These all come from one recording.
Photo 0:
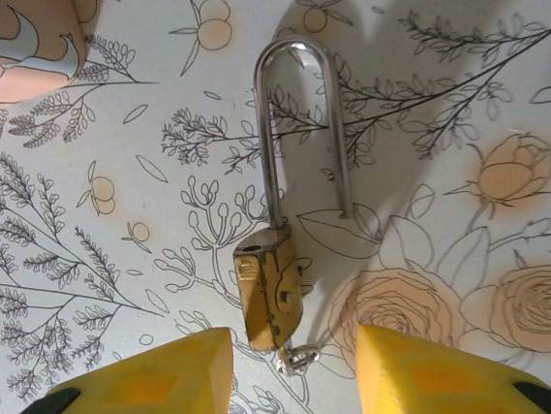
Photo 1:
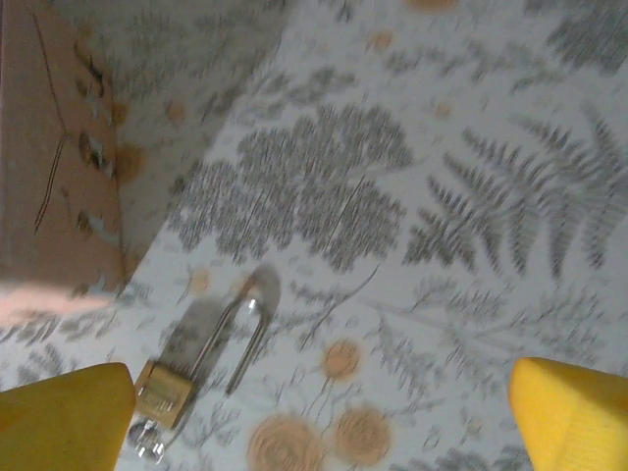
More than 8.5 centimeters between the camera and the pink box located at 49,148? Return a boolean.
True
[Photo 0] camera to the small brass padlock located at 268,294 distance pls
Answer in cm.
Approx. 9.1 centimeters.
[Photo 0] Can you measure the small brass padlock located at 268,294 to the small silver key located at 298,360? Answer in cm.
Approx. 4.4 centimeters.
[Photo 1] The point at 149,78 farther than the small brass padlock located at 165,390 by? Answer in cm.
Approx. 6.5 centimeters.
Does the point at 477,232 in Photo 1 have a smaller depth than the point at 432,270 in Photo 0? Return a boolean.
False
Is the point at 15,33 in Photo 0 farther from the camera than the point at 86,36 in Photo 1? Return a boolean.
False
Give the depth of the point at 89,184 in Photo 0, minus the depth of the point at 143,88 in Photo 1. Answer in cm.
-12.9 centimeters.
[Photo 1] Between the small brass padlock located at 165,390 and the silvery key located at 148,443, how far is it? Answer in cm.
Approx. 3.2 centimeters.
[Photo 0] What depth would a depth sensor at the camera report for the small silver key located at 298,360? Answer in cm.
Approx. 12.3 centimeters.
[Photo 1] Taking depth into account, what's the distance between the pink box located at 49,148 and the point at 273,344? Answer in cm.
Approx. 15.2 centimeters.
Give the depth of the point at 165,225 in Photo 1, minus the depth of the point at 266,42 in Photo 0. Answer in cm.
12.8 centimeters.
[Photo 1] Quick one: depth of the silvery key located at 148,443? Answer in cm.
Approx. 20.5 centimeters.
